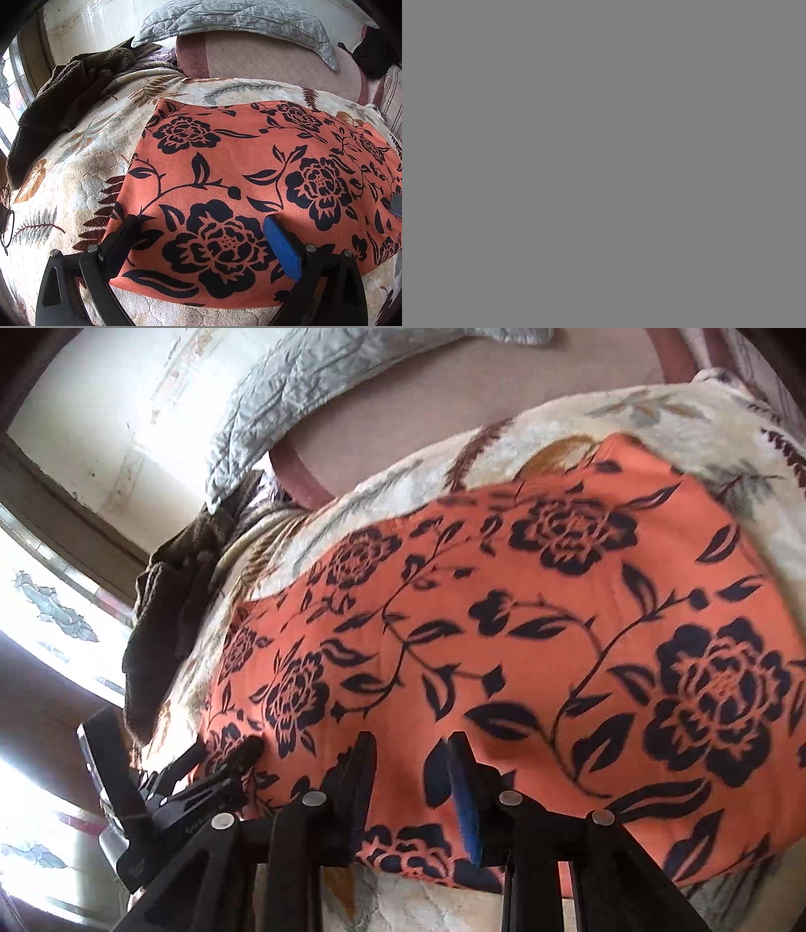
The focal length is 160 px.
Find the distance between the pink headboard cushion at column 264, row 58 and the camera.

about 32.9 cm

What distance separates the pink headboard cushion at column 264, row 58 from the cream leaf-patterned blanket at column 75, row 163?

about 51.0 cm

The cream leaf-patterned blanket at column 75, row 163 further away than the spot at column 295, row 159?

yes

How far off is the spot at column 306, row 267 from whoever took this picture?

about 4.9 cm

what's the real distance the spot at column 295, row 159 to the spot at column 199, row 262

about 12.1 cm

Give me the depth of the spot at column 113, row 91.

about 34.0 cm

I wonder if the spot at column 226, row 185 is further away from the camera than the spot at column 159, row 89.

no

